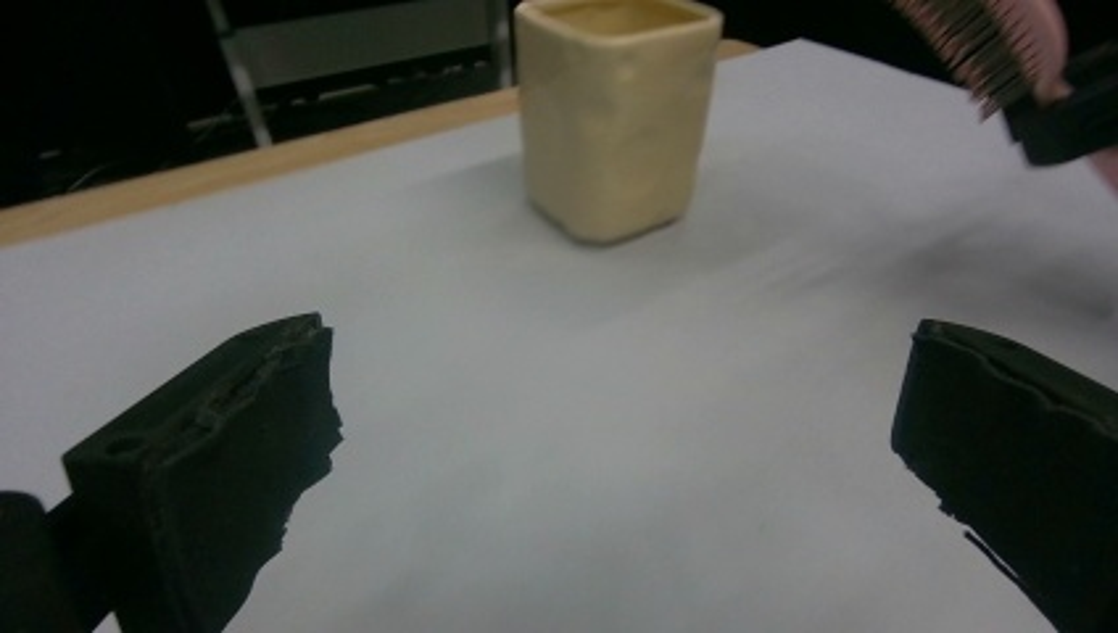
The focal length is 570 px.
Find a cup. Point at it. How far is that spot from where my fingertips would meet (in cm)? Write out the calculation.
Where the fingertips would meet: at (607, 355), depth ≈ 11.4 cm
Cup: at (615, 56), depth ≈ 24.8 cm
Forward = object depth - fingertip depth = 24.8 - 11.4 = 13.4 cm
Right of the fingertips ≈ 1.5 cm
Down from the fingertips ≈ -12.1 cm
Distance = sqrt(forward^2 + right^2 + down^2) = sqrt(13.4^2 + 1.5^2 + (-12.1)^2) = 18.1 cm
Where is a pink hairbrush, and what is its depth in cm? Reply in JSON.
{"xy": [995, 38], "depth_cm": 20.9}
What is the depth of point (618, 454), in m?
0.221
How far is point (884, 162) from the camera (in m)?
0.395
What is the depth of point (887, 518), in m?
0.201
